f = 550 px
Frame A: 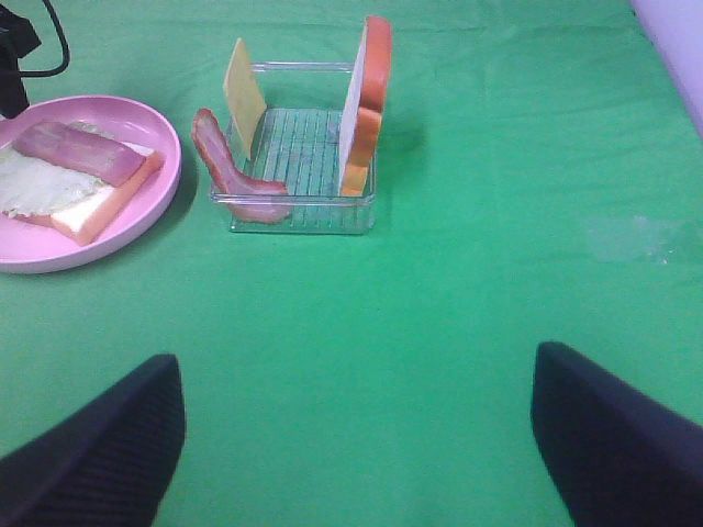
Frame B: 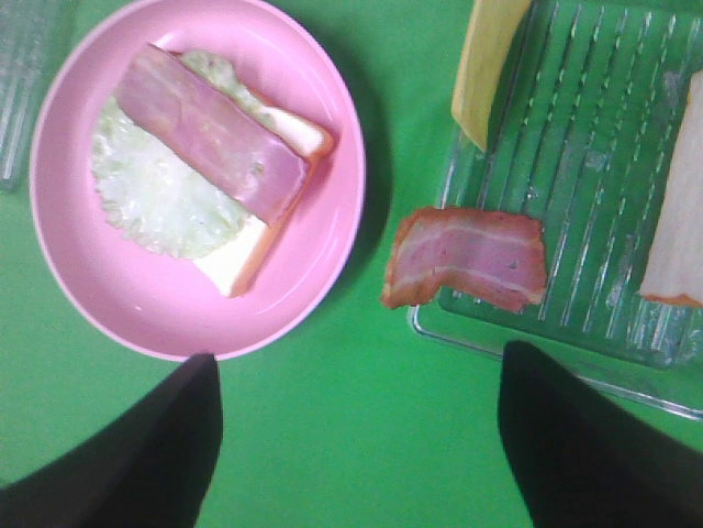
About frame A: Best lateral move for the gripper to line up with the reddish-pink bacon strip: left.
